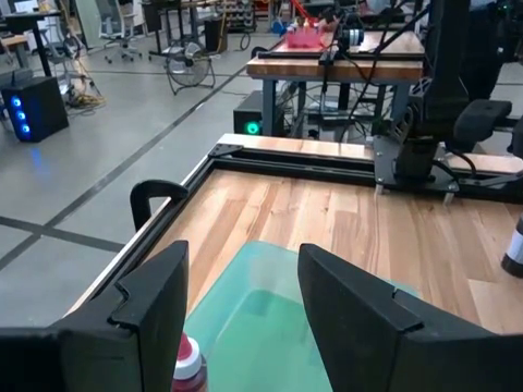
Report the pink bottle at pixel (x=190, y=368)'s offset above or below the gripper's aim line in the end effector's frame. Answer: down: 15.1 cm
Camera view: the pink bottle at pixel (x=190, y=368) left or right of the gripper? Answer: left
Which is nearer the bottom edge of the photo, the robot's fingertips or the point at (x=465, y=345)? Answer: the point at (x=465, y=345)
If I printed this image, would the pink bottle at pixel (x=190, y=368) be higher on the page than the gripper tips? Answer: no
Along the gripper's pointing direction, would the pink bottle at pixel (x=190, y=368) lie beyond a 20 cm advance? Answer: no
